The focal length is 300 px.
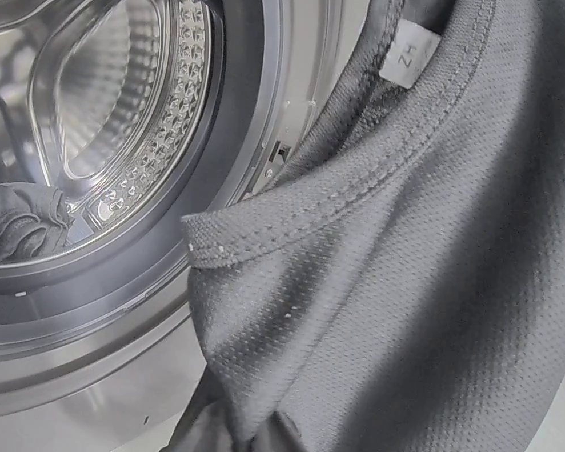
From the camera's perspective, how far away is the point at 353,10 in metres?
0.237

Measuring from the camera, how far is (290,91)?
249 millimetres

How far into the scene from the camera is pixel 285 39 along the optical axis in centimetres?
20.9

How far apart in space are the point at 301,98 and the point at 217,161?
96 mm

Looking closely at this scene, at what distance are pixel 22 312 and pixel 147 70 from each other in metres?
0.404

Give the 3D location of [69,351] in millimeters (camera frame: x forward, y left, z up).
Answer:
(184, 166, -99)

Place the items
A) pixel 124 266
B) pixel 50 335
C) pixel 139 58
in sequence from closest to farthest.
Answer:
pixel 50 335 → pixel 124 266 → pixel 139 58

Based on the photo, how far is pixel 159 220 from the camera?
0.257 m

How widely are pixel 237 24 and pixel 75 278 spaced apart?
241 millimetres

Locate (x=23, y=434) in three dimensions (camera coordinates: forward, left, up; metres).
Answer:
(0.165, 0.228, -0.189)

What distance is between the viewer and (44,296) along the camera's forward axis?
180 mm

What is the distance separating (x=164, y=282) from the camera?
0.239 metres

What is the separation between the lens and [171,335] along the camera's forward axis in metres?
0.282

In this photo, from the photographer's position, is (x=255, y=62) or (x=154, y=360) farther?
(x=154, y=360)

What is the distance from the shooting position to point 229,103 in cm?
23.8

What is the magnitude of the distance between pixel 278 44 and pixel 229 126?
0.077 meters

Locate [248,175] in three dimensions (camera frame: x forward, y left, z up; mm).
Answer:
(256, 29, 44)

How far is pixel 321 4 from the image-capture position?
21.3cm

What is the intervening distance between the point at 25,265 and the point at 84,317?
0.240 feet

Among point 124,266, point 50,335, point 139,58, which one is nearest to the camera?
point 50,335

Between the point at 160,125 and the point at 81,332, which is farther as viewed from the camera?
the point at 160,125

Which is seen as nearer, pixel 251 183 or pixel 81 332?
pixel 81 332

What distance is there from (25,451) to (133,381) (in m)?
0.141
